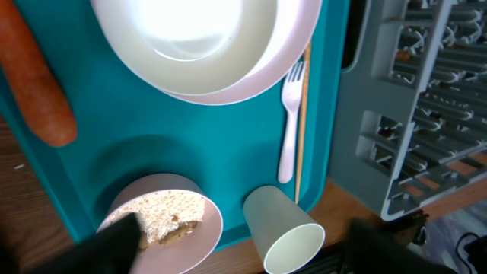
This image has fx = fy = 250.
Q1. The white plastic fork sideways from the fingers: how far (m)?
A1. Should be 0.053 m right.

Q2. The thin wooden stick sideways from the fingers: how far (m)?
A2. Should be 0.066 m right.

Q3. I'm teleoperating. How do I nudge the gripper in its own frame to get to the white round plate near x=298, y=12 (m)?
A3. Move 0.051 m right, 0.076 m up and 0.186 m forward.

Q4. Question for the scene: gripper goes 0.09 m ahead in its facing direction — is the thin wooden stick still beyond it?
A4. Yep.

